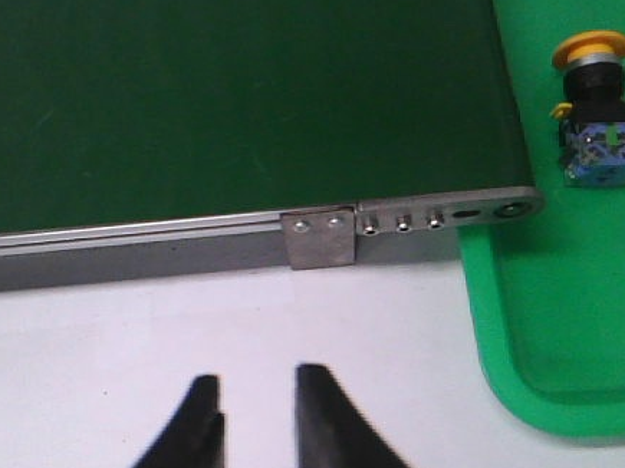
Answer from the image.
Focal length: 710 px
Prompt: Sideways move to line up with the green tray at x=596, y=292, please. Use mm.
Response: Right 161 millimetres.

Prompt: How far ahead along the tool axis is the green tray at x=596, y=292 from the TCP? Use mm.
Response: 216 millimetres.

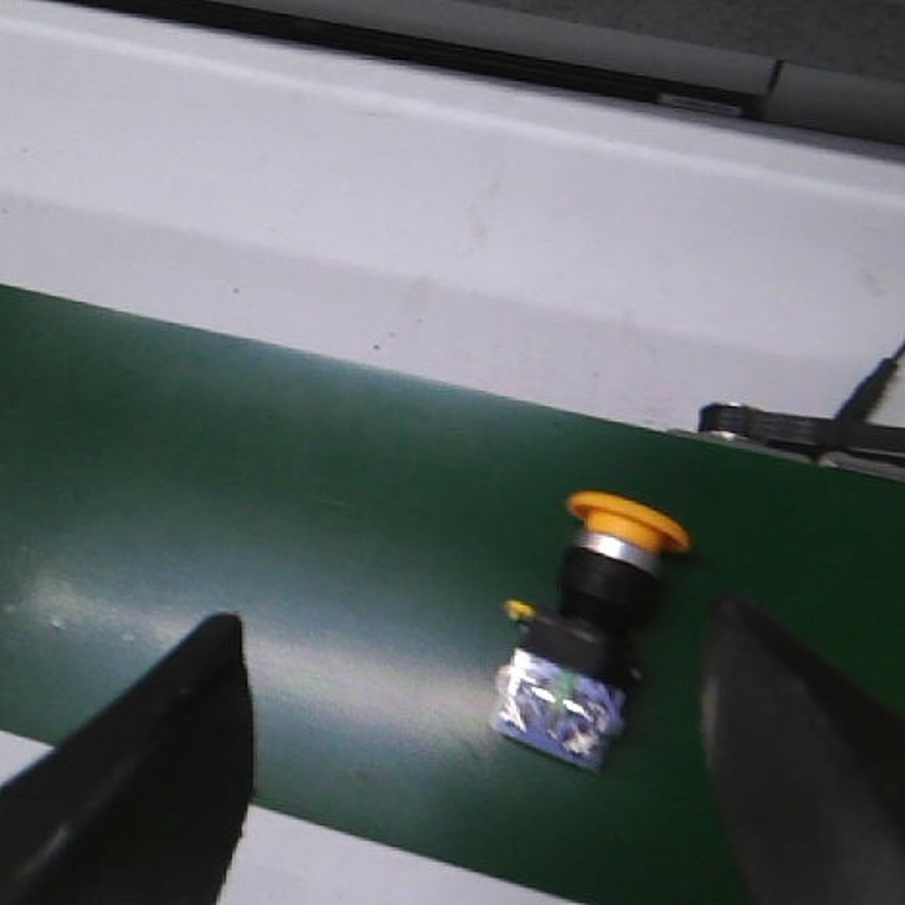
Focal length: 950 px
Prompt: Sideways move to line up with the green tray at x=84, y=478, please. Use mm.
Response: Left 134 millimetres.

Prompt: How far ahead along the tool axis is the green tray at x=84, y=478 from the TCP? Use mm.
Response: 196 millimetres.

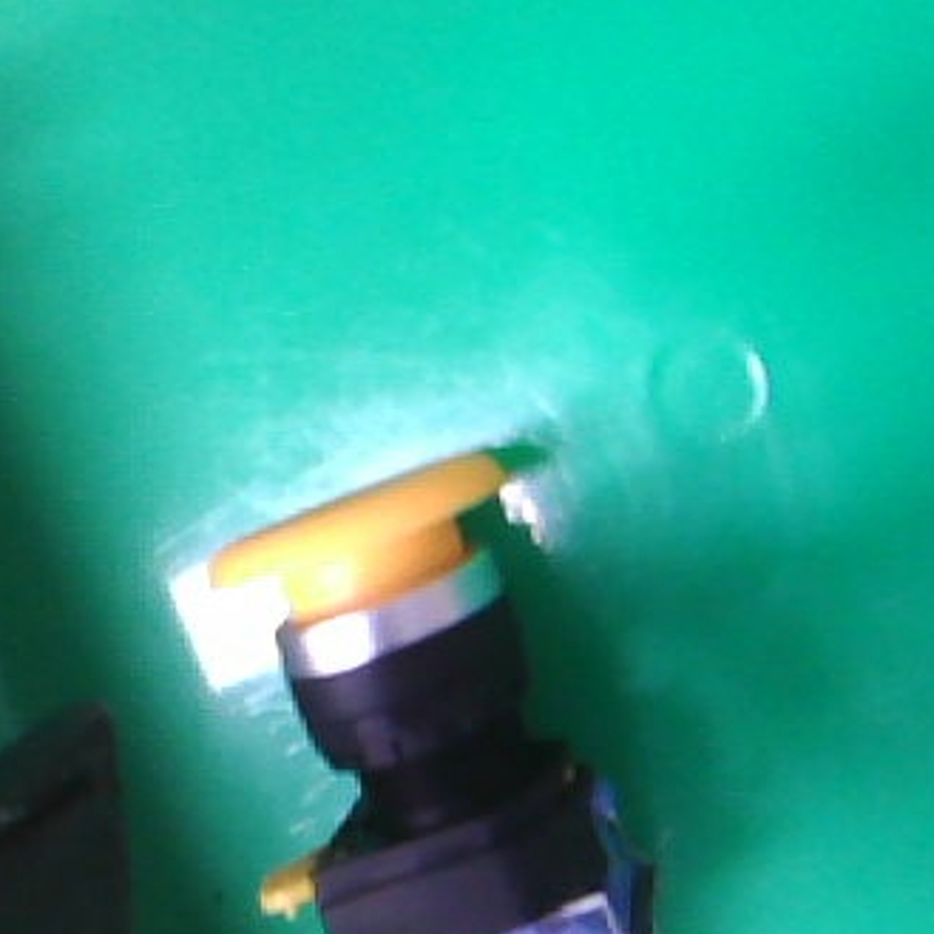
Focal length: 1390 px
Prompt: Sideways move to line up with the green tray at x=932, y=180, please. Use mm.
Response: Right 47 millimetres.

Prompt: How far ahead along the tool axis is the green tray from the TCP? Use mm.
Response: 90 millimetres.

